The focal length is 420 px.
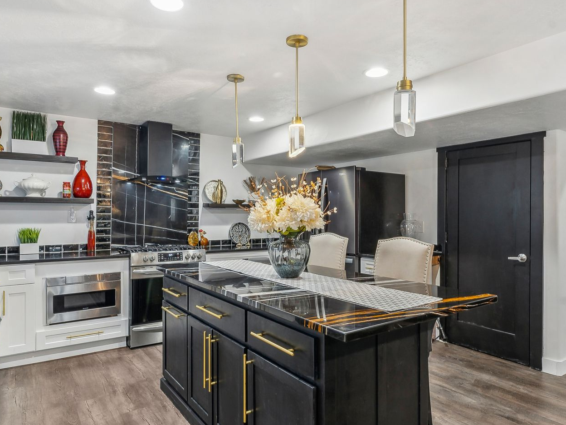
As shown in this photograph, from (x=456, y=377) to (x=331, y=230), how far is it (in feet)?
7.03

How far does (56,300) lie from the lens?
3775 millimetres

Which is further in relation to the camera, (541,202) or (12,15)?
(541,202)

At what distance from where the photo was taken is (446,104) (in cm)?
299

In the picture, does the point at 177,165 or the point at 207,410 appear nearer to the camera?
the point at 207,410

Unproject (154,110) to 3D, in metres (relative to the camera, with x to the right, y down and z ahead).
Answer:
(-1.27, -1.01, 4.16)

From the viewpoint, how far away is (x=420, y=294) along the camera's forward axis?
211 cm

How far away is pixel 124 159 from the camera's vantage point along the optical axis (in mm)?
4766

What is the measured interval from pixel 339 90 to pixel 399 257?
1476 millimetres

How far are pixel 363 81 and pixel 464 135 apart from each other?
3.66 ft

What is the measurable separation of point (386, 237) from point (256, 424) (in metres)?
3.25

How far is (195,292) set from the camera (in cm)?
247

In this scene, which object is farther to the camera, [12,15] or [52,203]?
[52,203]

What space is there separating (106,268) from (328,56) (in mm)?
2838

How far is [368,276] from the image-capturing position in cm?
273

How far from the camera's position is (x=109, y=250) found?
15.0ft

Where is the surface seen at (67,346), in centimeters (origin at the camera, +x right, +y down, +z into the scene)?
(-199, 123, 383)

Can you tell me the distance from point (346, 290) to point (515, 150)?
2473 millimetres

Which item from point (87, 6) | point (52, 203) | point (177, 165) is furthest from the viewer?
point (177, 165)

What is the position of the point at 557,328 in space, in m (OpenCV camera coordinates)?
(2.24, 0.95, 3.45)

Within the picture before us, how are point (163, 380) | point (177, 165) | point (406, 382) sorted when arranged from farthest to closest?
point (177, 165) → point (163, 380) → point (406, 382)

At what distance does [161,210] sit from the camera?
16.4ft

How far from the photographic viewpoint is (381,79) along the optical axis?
3.21 metres
